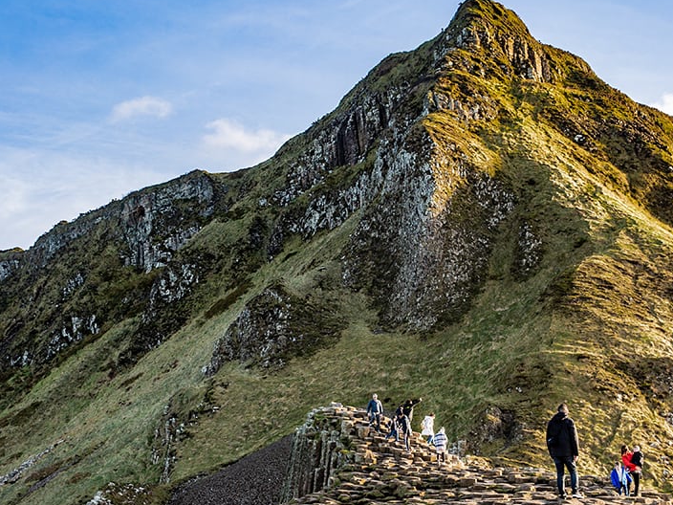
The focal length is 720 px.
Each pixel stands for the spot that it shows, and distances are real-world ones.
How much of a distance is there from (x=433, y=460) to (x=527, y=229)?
4634 cm

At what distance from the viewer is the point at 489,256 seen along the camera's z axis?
2785 inches

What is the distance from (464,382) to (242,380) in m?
24.4

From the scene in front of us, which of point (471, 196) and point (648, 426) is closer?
point (648, 426)

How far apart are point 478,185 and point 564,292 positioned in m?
24.1

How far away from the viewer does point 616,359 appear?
1874 inches

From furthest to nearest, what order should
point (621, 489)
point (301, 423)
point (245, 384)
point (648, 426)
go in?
point (245, 384) > point (301, 423) > point (648, 426) > point (621, 489)

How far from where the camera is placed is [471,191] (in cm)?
7692

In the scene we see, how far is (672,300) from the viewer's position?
5663cm

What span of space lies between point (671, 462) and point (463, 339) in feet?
76.2

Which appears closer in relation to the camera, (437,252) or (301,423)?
(301,423)

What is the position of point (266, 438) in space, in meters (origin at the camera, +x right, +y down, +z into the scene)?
(-5.42, 14.52, 56.92)

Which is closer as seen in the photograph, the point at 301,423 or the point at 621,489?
the point at 621,489

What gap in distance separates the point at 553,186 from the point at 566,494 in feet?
192

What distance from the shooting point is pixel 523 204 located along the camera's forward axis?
75.8 m

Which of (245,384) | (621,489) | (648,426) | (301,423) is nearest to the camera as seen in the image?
(621,489)

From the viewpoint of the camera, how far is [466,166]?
3096 inches

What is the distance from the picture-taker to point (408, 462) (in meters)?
27.8

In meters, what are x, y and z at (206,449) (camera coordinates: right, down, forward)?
(-10.41, 15.91, 59.34)

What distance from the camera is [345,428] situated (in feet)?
111

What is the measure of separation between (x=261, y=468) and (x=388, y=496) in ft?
85.3

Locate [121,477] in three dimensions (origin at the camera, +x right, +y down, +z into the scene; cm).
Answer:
(-1835, 1936, 6344)

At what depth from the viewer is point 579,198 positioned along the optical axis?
7435 centimetres
